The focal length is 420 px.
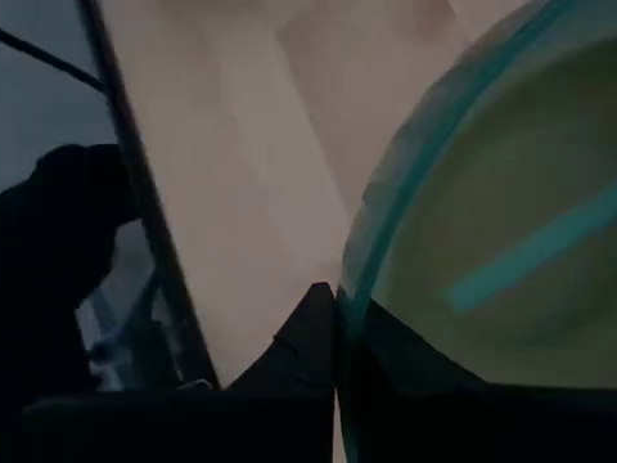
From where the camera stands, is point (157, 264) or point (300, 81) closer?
point (300, 81)

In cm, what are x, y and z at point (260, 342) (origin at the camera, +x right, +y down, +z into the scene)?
(-2.8, 6.4, 23.8)

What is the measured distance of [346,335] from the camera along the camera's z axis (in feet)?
0.270

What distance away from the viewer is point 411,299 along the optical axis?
0.412ft

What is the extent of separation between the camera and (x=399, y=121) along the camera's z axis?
20.6 cm

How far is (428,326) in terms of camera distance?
12.9 centimetres

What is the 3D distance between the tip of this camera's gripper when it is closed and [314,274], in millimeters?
115

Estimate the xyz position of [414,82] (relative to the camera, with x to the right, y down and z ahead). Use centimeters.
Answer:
(5.1, -7.2, 20.3)

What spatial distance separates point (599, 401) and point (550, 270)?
110mm

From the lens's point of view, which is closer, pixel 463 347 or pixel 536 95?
pixel 536 95

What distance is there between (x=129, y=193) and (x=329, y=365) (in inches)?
9.90

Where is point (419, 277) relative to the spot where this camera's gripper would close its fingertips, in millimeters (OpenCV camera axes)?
(27, -5, 15)

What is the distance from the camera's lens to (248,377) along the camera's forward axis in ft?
0.203

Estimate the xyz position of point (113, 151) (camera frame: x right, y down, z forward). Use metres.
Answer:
(-0.136, -0.056, 0.284)

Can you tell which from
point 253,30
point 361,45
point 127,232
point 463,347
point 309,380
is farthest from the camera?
point 127,232

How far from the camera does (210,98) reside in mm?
254

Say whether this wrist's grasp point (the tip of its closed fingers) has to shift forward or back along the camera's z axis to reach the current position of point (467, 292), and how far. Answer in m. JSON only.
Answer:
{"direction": "forward", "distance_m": 0.021}

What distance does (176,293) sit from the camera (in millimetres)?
260

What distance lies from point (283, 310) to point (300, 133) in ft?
0.321

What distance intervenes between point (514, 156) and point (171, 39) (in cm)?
23.3

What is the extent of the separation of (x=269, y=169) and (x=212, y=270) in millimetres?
71

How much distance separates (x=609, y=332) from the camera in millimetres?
138

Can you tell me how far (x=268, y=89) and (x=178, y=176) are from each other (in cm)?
8.0

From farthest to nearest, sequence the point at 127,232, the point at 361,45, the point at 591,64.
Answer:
the point at 127,232
the point at 361,45
the point at 591,64

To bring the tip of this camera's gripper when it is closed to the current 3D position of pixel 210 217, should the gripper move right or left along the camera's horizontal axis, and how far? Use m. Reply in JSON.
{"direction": "left", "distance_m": 0.066}

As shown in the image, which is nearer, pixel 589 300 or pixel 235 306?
pixel 589 300

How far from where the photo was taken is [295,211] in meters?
0.229
